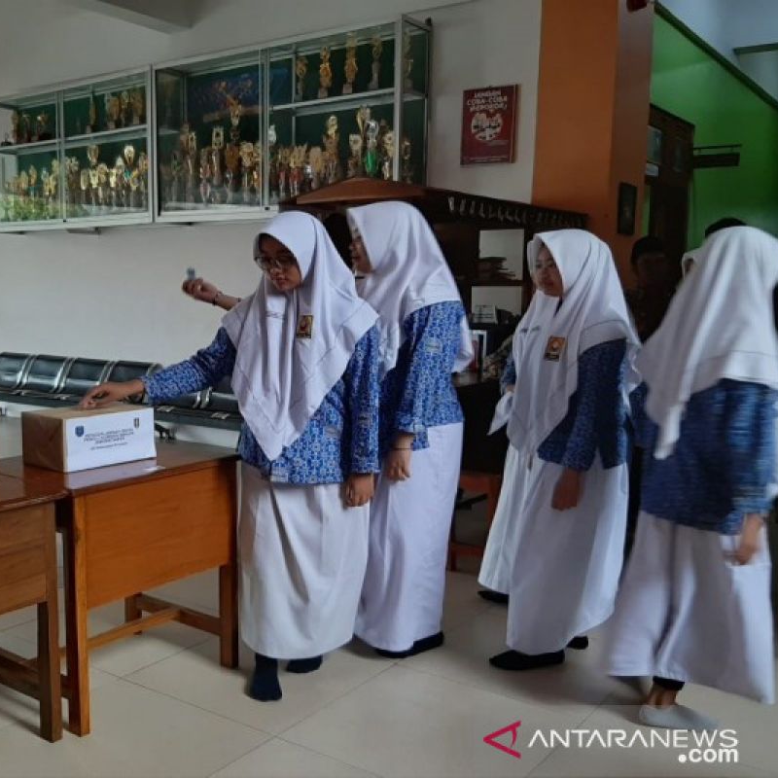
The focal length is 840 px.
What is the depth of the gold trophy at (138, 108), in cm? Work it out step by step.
Endpoints: (137, 88), (138, 125)
Actual span ~ 25.1 cm
Apparent span = sqrt((138 - 137)**2 + (125 - 88)**2) = 37 px
Distance = focal length * actual span / apparent span = 840 * 25.1 / 37 = 569.8 cm
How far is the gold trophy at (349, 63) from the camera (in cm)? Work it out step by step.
Endpoints: (352, 38), (349, 94)
Actual span ~ 32.0 cm
Apparent span = sqrt((352 - 349)**2 + (94 - 38)**2) = 56 px
Distance = focal length * actual span / apparent span = 840 * 32.0 / 56 = 480.0 cm
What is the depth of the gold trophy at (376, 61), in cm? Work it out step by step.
Endpoints: (377, 38), (374, 90)
Actual span ~ 28.7 cm
Apparent span = sqrt((377 - 374)**2 + (90 - 38)**2) = 52 px
Distance = focal length * actual span / apparent span = 840 * 28.7 / 52 = 463.6 cm
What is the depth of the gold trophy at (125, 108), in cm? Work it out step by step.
Endpoints: (124, 91), (125, 126)
Actual span ~ 24.5 cm
Apparent span = sqrt((125 - 124)**2 + (126 - 91)**2) = 35 px
Distance = focal length * actual span / apparent span = 840 * 24.5 / 35 = 588.0 cm
